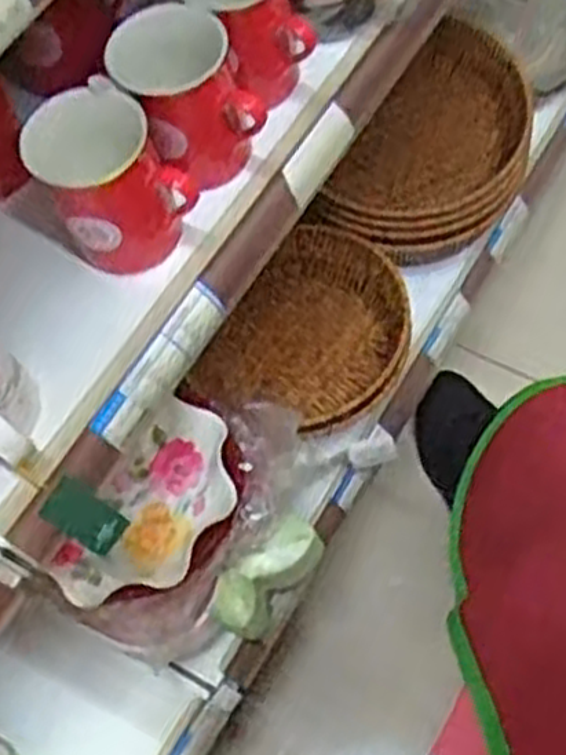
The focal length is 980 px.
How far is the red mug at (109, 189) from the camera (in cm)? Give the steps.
Edge pixels: (54, 94), (161, 263)
Physical span ~ 13.1 cm
Span in pixels = sqrt((161 - 54)**2 + (263 - 94)**2) = 200 px
Distance from the camera = focal length * physical span / span in pixels = 980 * 13.1 / 200 = 64.2 cm
